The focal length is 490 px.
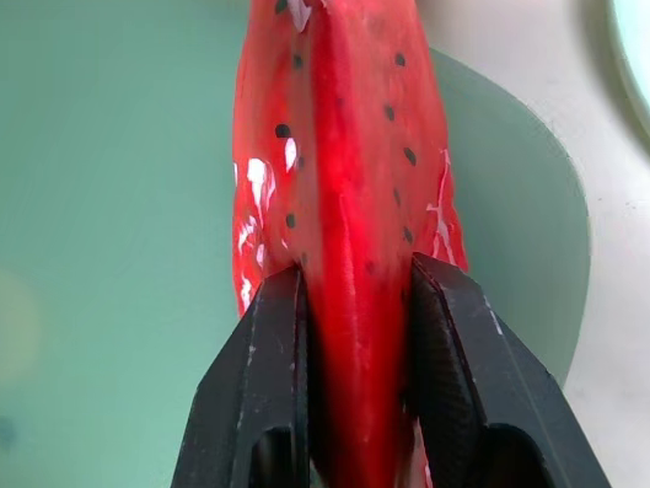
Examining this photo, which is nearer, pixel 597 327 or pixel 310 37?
pixel 310 37

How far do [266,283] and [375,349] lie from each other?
2.1 centimetres

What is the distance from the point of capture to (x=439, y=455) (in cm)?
7.1

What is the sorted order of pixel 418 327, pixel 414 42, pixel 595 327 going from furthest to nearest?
pixel 595 327, pixel 414 42, pixel 418 327

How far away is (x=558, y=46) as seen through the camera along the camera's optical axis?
179mm

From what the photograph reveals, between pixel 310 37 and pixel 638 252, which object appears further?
pixel 638 252

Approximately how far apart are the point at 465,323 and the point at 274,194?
0.123ft

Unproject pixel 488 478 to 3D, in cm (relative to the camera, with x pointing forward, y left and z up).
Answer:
(6.3, -2.1, -3.0)

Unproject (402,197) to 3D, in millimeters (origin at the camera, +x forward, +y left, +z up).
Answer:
(83, -13, 8)

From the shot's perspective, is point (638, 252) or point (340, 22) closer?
point (340, 22)

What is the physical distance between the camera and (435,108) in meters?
0.11

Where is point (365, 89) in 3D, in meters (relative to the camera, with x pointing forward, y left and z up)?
(0.073, -0.006, 0.023)

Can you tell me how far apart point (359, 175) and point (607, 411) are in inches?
5.66

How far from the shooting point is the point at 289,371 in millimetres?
62

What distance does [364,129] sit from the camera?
2.82 inches

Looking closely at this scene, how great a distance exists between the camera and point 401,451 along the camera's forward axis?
2.90 inches

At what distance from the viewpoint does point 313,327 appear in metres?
0.07

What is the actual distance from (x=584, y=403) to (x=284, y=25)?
0.506 feet

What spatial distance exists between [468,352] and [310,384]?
2.4 centimetres

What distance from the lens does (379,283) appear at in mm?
71

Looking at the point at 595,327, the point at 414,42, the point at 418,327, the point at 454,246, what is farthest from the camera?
the point at 595,327

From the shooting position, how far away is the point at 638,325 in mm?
166

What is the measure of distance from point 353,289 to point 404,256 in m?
0.02
